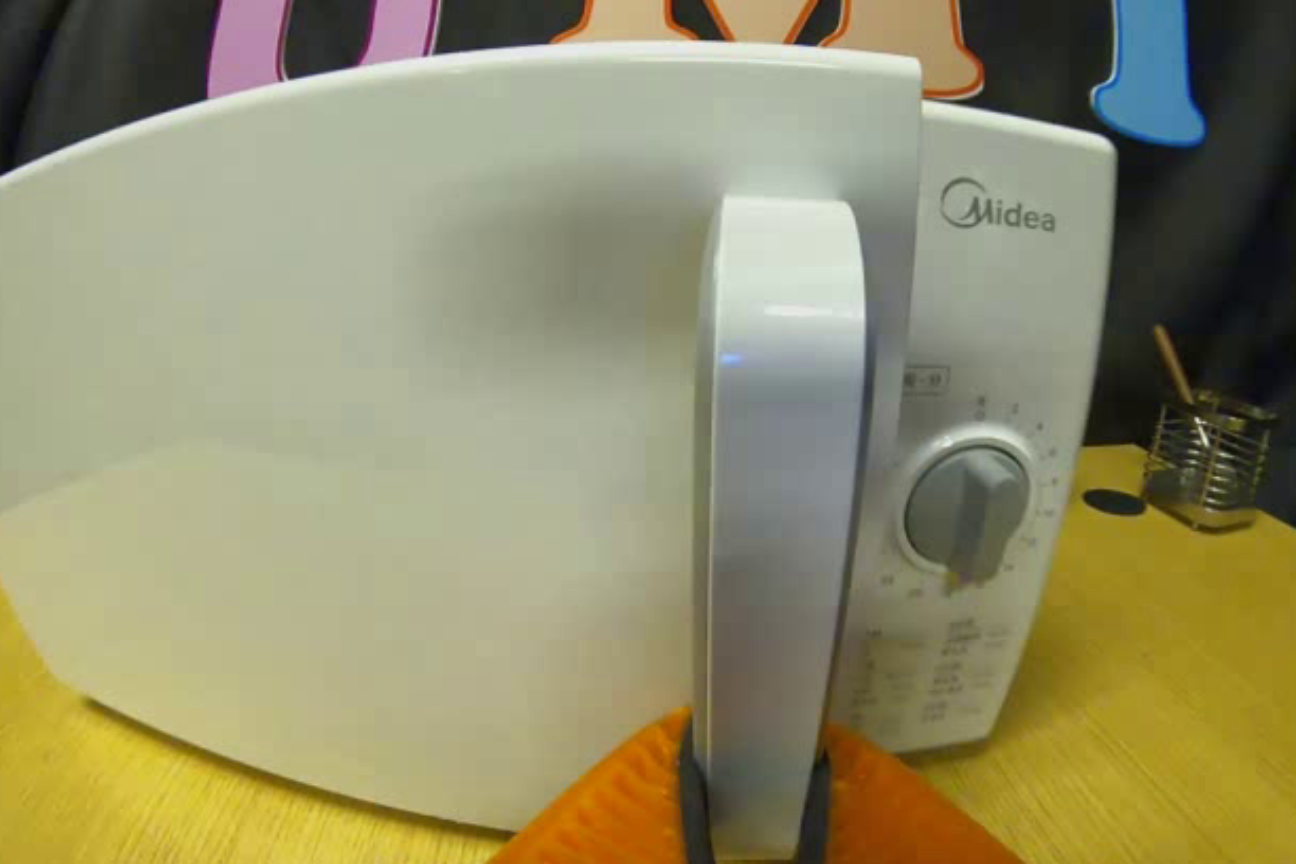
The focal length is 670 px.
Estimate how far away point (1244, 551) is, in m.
0.39
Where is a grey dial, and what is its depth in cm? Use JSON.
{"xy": [968, 505], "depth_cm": 16.6}
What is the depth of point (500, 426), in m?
0.11
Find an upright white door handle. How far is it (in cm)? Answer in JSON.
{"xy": [780, 505], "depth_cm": 7.8}
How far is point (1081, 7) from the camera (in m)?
0.42
